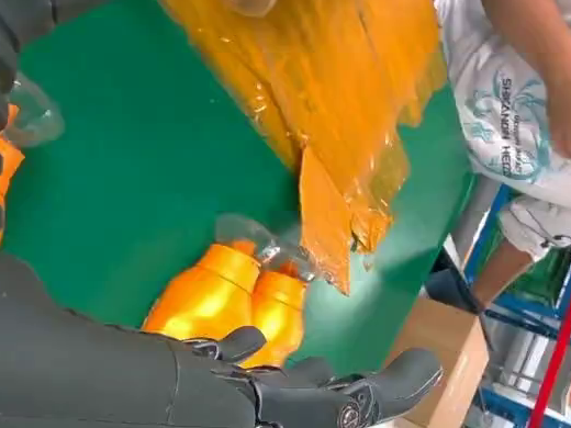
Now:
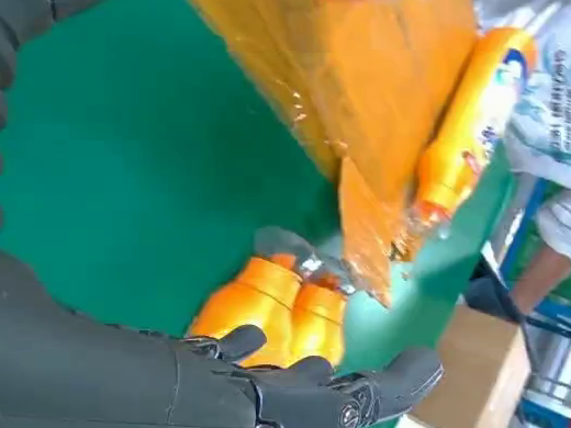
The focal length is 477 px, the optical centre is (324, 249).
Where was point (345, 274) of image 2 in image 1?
[304, 262]
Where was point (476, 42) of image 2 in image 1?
[438, 43]
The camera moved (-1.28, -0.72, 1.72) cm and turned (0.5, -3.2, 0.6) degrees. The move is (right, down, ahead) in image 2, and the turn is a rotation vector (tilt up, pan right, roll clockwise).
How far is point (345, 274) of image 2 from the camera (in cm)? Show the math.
Same point in image 1: (304, 262)
Lens distortion: small
Without the rotation = (304, 262) rotated by (-0.5, 3.2, -0.6) degrees = (331, 266)
Parallax in x = 331 - 345 = -14 px
Pixels from centre = 331 - 324 = 7 px
Depth = (focal length * move right - pixels from centre * move ahead) / parallax = (477 * (-1.28) - 7 * 1.72) / (-14) = (-610.56 - 12.04) / (-14) = -622.6 / (-14) = 44.5 cm
